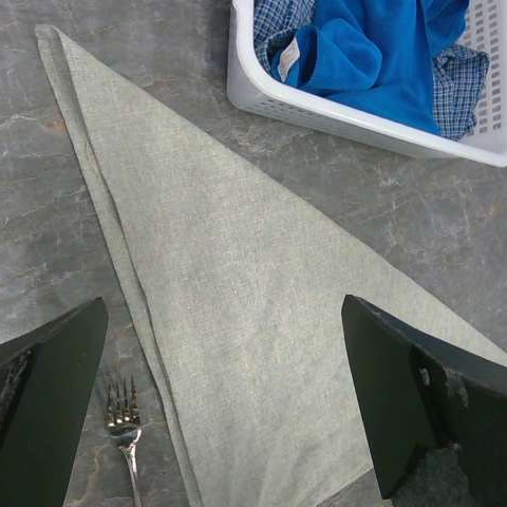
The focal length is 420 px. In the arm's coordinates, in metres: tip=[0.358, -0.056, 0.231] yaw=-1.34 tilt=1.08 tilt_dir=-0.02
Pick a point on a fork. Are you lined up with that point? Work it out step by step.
Fork: at (121, 409)
Spot straight below the gripper: (117, 313)
Offset right in the image: about 0.006 m
Offset up in the image: about -0.079 m
Image right, in the arm's axes = (cos(yaw), sin(yaw)) = (cos(-1.34), sin(-1.34)) = (0.229, -0.973)
Image up, in the arm's axes = (-sin(yaw), cos(yaw)) = (0.973, 0.229)
Move = offset right * image right + offset up * image up = 0.006 * (0.229, -0.973) + (-0.079) * (0.973, 0.229) = (-0.075, -0.024) m
New position = tip + move = (0.358, -0.056) + (-0.075, -0.024) = (0.283, -0.080) m
Length of the move = sqrt((-0.075)^2 + (-0.024)^2) = 0.079 m
Lined up (within 0.02 m)? 0.079 >= 0.02, so no
